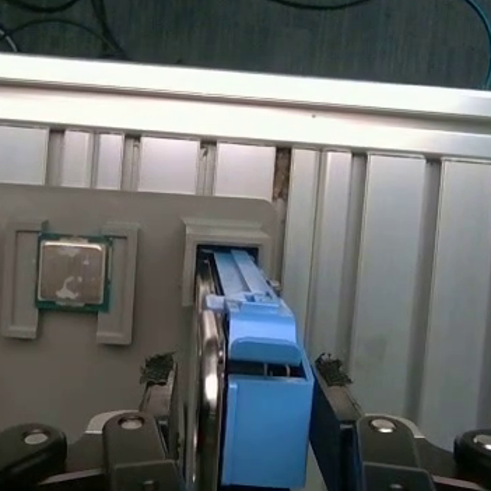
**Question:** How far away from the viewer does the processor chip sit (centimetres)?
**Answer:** 27.0

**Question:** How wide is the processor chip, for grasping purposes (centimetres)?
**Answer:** 3.4

